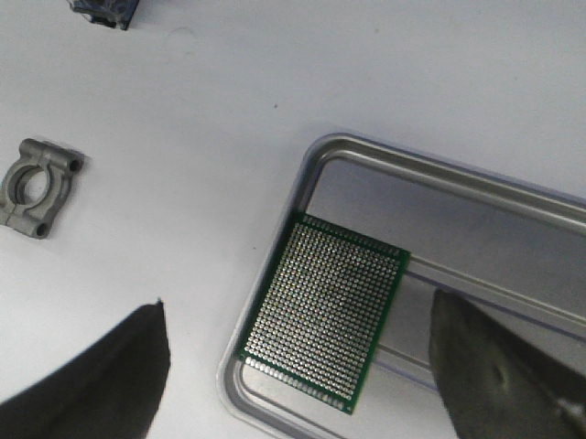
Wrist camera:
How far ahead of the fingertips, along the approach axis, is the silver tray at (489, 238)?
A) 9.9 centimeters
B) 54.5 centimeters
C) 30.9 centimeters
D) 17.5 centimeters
A
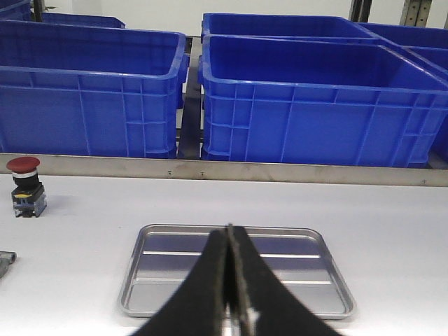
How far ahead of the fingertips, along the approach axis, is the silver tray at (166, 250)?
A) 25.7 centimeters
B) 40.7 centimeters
A
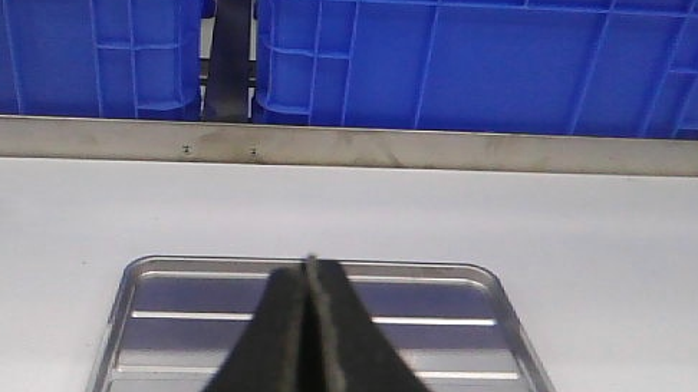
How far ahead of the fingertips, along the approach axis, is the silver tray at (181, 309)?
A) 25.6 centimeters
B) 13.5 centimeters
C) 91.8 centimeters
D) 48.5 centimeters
A
